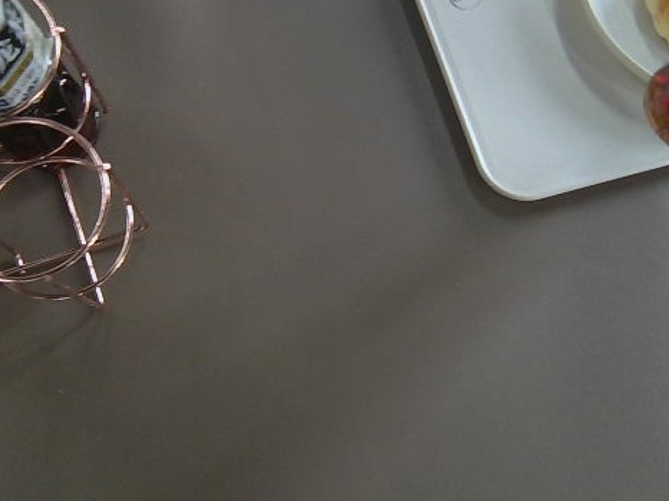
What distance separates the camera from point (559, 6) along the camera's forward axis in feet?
1.651

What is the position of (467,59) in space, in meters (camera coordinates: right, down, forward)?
(0.096, -0.138, 0.487)

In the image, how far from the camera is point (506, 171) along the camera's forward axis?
1.536ft

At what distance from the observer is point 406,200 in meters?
0.457

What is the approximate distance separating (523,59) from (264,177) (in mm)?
209

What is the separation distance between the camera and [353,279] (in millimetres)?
440

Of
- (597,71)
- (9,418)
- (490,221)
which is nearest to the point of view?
(9,418)

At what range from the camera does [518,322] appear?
445 millimetres

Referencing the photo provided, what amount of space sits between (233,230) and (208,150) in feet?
0.195

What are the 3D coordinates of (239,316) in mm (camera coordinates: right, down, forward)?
(-61, 42, 426)

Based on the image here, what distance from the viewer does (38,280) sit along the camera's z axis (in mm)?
418

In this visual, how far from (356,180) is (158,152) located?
0.446ft

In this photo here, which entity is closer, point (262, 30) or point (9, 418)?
point (9, 418)

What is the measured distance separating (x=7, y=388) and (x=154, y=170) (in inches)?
6.48

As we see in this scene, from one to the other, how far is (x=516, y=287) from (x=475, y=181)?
0.254 feet

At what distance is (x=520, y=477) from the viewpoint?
16.56 inches

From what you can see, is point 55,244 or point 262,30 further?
point 262,30

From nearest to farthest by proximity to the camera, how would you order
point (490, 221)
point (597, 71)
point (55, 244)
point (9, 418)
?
point (9, 418), point (55, 244), point (490, 221), point (597, 71)

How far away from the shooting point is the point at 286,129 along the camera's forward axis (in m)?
0.461

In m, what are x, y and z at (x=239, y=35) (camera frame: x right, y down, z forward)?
(-0.069, -0.155, 0.475)

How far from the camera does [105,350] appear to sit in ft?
1.351

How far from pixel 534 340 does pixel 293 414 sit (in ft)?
0.538

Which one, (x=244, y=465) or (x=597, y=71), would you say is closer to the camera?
(x=244, y=465)
